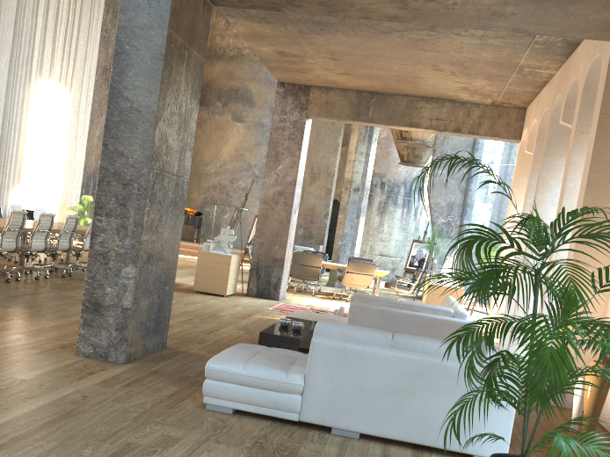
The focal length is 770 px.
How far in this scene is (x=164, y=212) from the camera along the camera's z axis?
22.3ft

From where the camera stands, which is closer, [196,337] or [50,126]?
[196,337]

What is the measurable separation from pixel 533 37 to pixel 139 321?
5.66m

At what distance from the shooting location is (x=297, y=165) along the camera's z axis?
13900 mm

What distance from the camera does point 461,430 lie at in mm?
4958

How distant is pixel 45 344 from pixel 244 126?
71.2 feet

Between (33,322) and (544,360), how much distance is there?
556cm

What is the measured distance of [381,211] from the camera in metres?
27.1

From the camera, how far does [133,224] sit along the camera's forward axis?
6.28m

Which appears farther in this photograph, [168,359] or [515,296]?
[515,296]

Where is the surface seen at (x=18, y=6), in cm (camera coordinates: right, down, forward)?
(-727, -560, 1962)

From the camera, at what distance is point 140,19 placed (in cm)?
631

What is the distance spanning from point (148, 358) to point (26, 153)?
15.8 meters

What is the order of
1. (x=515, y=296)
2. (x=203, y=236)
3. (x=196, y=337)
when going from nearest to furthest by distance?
(x=196, y=337) → (x=515, y=296) → (x=203, y=236)

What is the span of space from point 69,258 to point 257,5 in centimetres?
896

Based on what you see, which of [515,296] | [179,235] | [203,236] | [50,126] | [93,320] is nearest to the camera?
[93,320]

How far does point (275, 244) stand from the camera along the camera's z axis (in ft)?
45.7

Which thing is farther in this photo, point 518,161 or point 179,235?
point 518,161

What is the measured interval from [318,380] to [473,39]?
19.4 feet

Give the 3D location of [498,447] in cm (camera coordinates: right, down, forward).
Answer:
(123, 140, 493)

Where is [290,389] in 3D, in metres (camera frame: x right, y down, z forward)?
(-0.10, 1.08, 5.11)

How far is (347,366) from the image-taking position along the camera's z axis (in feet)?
16.6

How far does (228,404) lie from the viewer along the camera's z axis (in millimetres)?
5172
